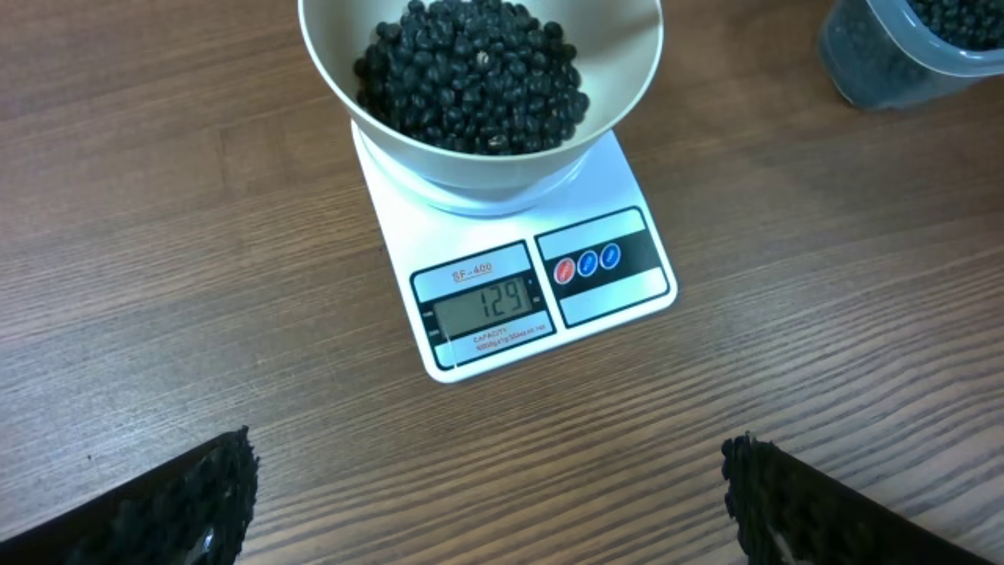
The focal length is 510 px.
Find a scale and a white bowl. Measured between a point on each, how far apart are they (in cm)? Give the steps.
Scale: pixel (531, 267), depth ≈ 28.6 cm
White bowl: pixel (615, 32), depth ≈ 27.5 cm
Difference in the image plane ≈ 13.6 cm
Depth difference = 28.6 - 27.5 = 1.1 cm
Distance = sqrt(difference in the image plane^2 + depth difference^2) = sqrt(13.6^2 + 1.1^2) = 13.6 cm
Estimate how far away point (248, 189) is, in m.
0.303
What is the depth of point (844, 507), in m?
0.069
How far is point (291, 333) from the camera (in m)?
0.282
